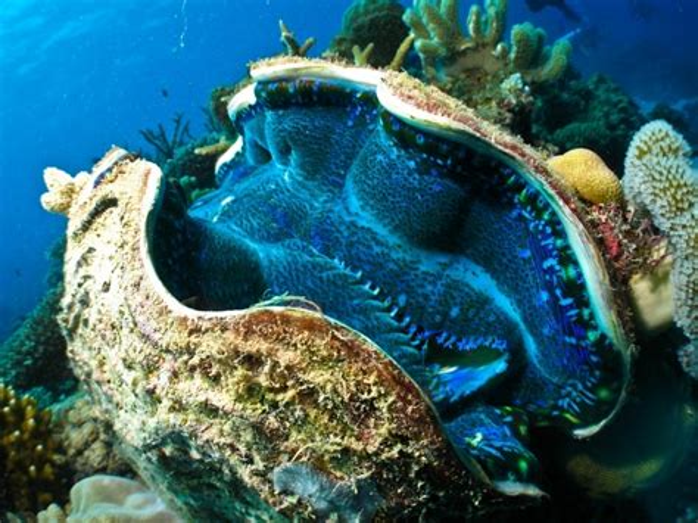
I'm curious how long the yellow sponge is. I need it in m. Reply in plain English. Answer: About 0.100 m, I think.
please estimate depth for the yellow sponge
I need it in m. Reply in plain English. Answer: Close to 1.058 m.
